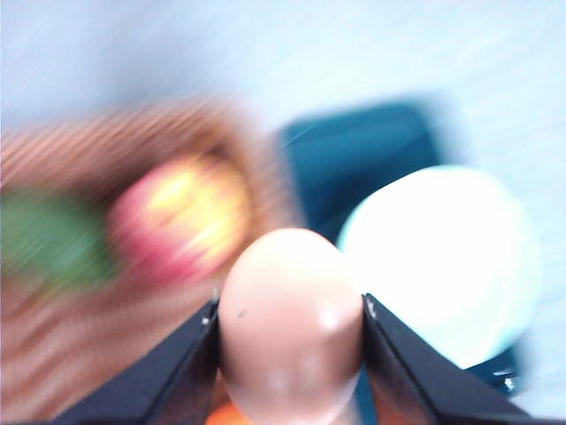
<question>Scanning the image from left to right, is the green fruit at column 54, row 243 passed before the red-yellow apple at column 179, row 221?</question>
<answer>Yes.</answer>
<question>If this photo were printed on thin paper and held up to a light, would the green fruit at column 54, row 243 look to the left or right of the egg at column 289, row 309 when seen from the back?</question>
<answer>Right.</answer>
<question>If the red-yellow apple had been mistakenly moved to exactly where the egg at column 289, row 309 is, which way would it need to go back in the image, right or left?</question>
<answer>Left.</answer>
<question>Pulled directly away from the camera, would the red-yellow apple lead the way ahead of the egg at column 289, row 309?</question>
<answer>Yes.</answer>
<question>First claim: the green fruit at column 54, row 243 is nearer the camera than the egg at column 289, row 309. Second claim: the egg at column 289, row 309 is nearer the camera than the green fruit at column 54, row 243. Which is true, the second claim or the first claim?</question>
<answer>The second claim.</answer>
